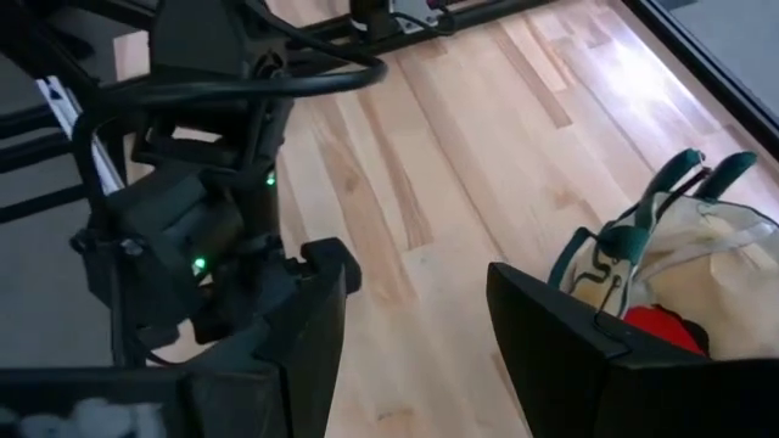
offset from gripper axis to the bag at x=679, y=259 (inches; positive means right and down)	(9.8, 4.0)
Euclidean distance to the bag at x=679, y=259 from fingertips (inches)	13.7
